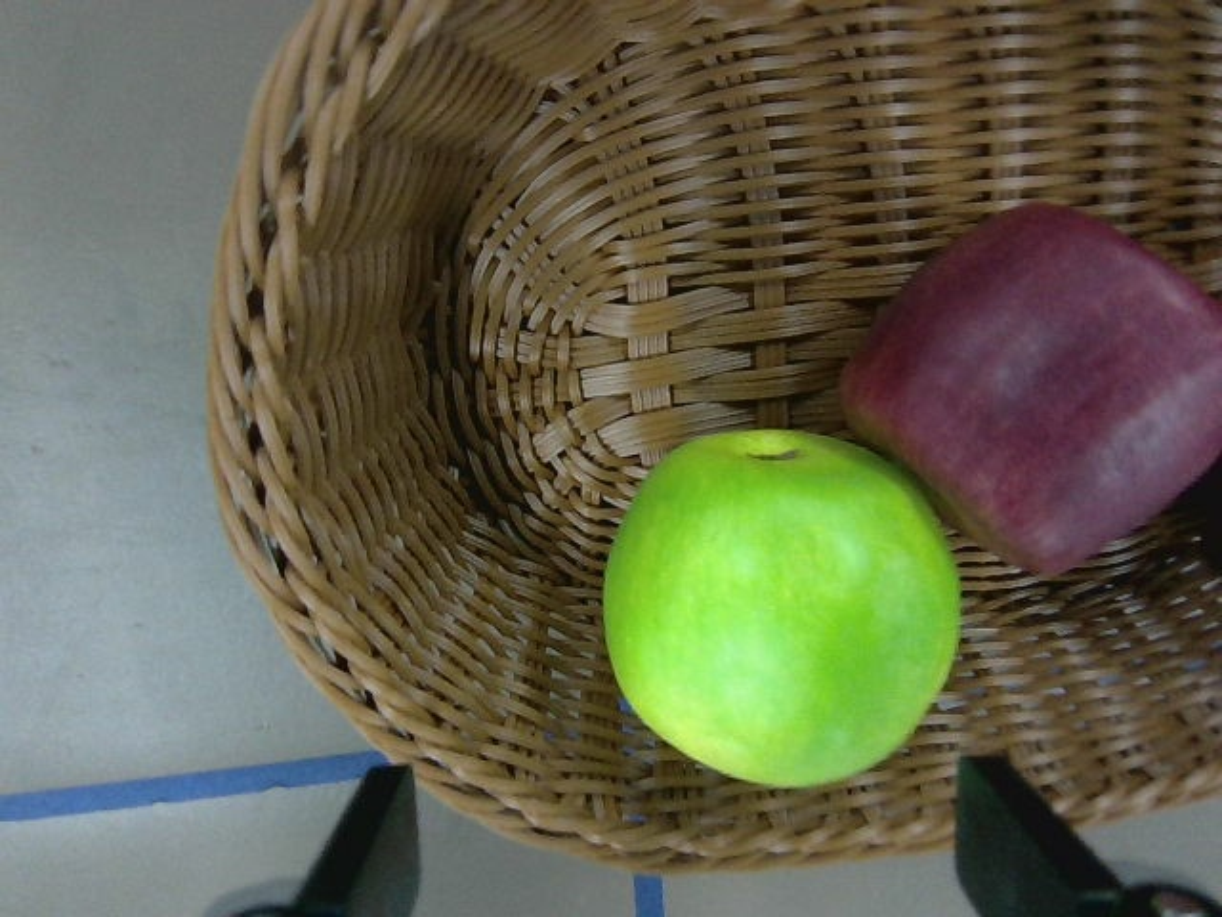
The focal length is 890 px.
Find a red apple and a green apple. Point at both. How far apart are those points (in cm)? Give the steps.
Red apple: at (1041, 383), depth ≈ 17.7 cm
Green apple: at (785, 608), depth ≈ 17.9 cm
Difference across the image ≈ 6.8 cm
Depth difference = 17.9 - 17.7 = 0.2 cm
Total distance = √(difference across the image² + depth difference²) = √(6.8² + 0.2²) = 6.8 cm
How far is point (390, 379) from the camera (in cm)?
21.7
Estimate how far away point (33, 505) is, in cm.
24.1
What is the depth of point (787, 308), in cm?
23.6
